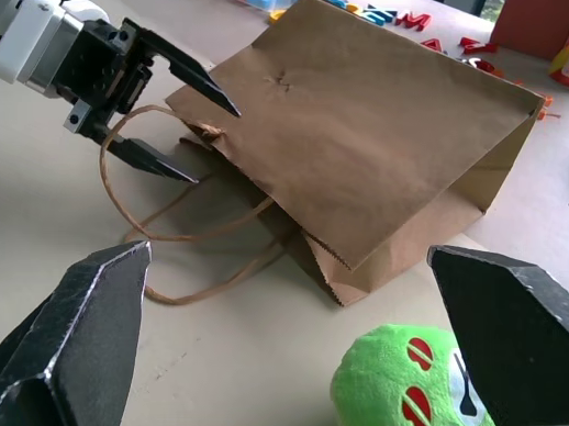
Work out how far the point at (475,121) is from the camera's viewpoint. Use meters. 0.275
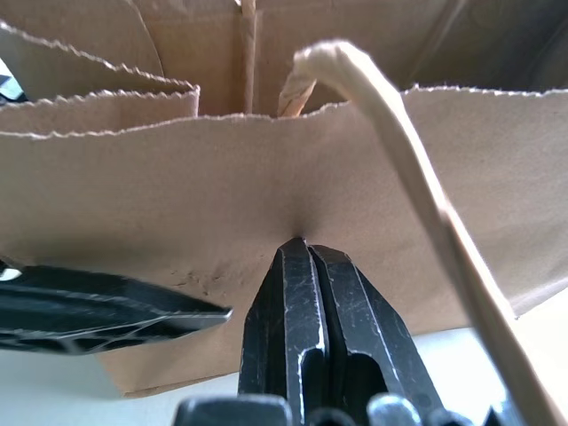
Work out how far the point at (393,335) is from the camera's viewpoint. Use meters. 0.062
